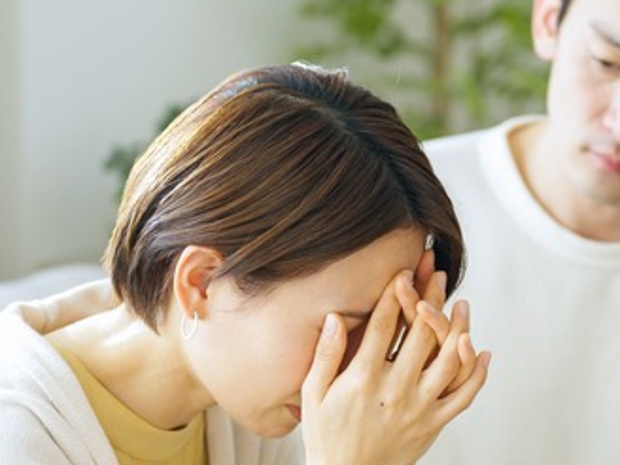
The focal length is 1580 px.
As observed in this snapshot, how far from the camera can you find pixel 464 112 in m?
3.68

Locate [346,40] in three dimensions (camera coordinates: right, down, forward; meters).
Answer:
(0.08, -0.41, 3.38)

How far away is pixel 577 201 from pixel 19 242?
1188 mm

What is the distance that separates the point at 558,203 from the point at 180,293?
732mm

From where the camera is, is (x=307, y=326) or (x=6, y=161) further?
(x=6, y=161)

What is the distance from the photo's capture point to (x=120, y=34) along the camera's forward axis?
2.86m

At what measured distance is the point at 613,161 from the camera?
1.75 metres

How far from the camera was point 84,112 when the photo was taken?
280cm

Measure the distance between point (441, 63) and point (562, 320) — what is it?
61.8 inches

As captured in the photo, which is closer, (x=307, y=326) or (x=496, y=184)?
(x=307, y=326)

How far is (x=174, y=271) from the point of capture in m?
1.28

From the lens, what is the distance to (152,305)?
133 cm

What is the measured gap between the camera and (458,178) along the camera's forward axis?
1905 mm

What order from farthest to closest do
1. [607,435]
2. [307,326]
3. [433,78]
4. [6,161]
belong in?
[433,78], [6,161], [607,435], [307,326]

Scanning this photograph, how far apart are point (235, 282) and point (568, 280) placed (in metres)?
0.70

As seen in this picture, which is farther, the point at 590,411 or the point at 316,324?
the point at 590,411

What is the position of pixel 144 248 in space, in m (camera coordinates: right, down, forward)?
(-0.14, 0.01, 1.30)

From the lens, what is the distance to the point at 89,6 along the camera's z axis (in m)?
2.78

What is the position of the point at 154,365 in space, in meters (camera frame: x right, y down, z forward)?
(-0.14, 0.12, 1.39)

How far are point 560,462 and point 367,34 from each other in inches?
59.6

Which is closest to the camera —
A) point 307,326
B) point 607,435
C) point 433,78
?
point 307,326

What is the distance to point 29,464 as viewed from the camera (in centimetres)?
124

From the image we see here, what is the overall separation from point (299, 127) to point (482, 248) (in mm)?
672
